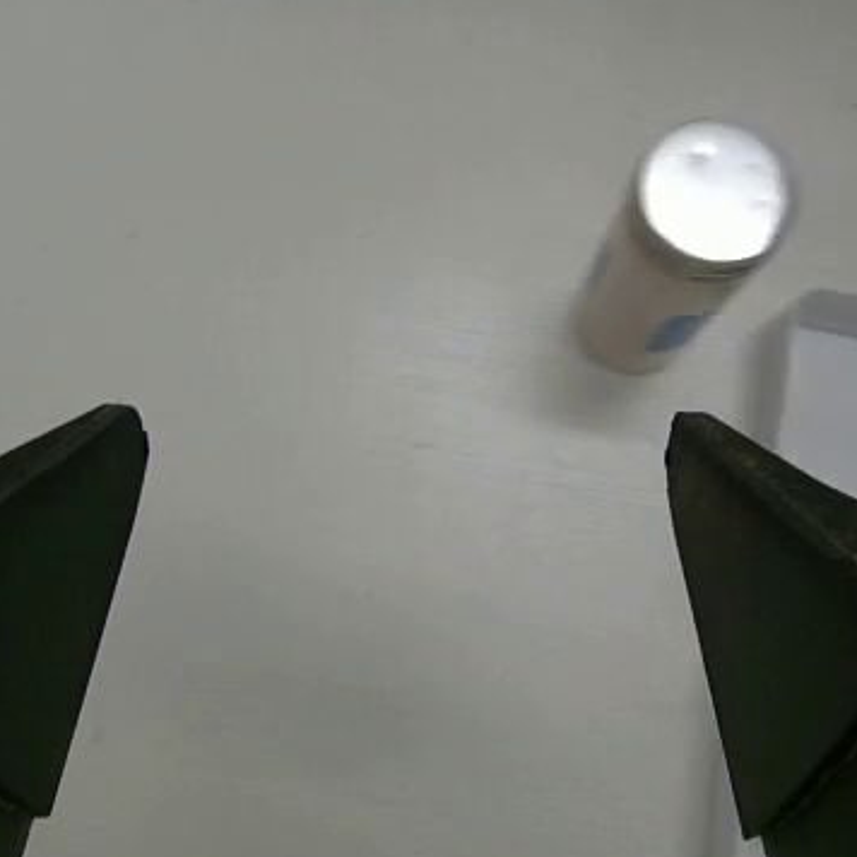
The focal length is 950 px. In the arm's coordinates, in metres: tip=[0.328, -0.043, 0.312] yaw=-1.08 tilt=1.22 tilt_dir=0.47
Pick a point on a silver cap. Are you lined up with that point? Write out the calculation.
Silver cap: pixel (711, 184)
Going straight down, the gripper lands at: (392, 576)
Error right in the picture ≈ 0.109 m
Error up in the picture ≈ 0.124 m
Picture right, in the arm's axes = (cos(yaw), sin(yaw)) = (cos(-1.08), sin(-1.08)) = (0.471, -0.882)
Picture up, in the arm's axes = (-sin(yaw), cos(yaw)) = (0.882, 0.471)
Move = error right × picture right + error up × picture up = 0.109 × (0.471, -0.882) + 0.124 × (0.882, 0.471) = (0.161, -0.038) m
New position = tip + move = (0.328, -0.043) + (0.161, -0.038) = (0.489, -0.081) m
Distance to move = √(0.161² + (-0.038)²) = 0.165 m
Lined up (within 0.02 m)? 0.165 ≥ 0.02, so no
